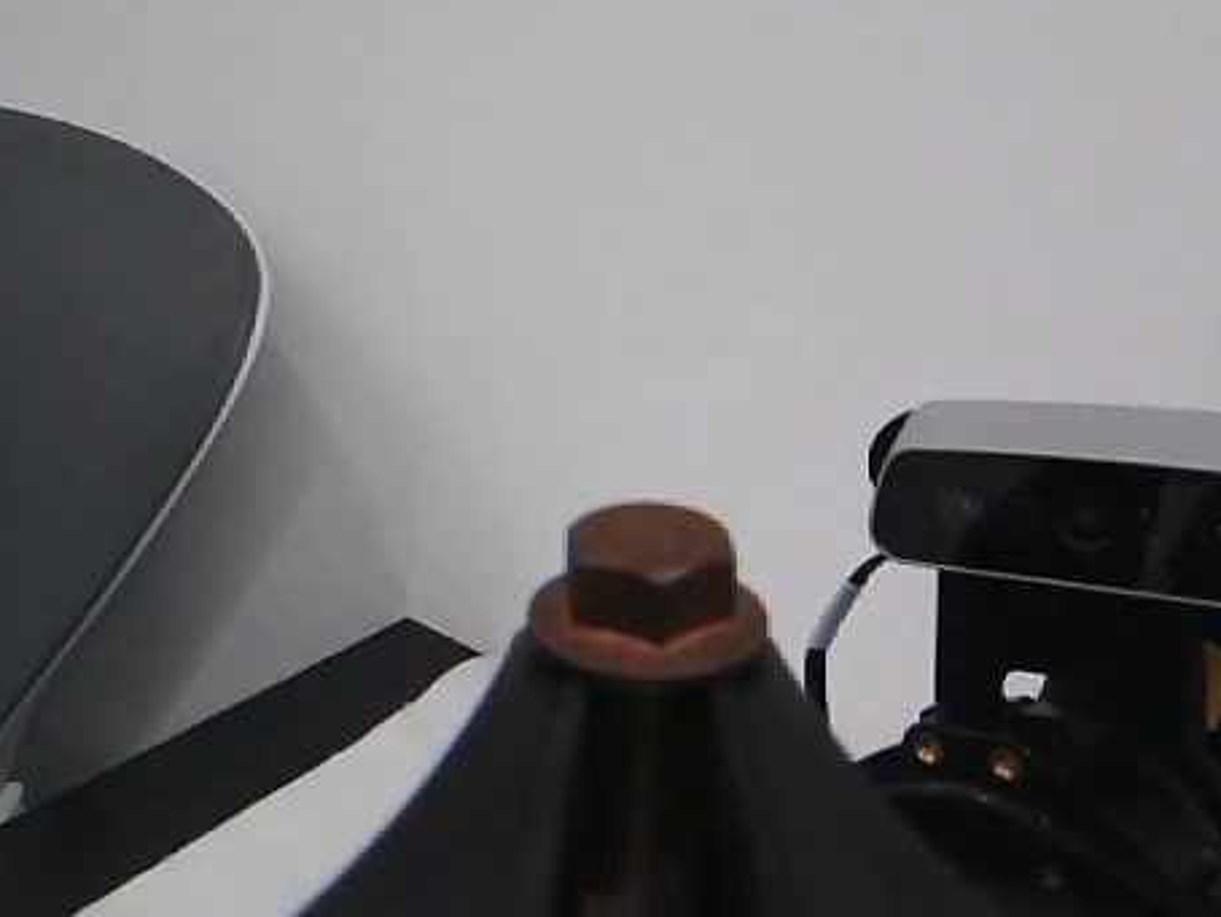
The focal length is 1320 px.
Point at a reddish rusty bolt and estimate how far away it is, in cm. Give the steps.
Position in the image: (649, 603)
Opposite edges: (648, 504), (648, 679)
Span in pixels = 679 - 504 = 175 px
True span ≈ 1.4 cm
Depth = focal length × true span / span in pixels = 1320 × 1.4 / 175 = 10.6 cm
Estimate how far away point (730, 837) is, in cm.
9.0
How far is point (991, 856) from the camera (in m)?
0.198
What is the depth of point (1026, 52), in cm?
65.9
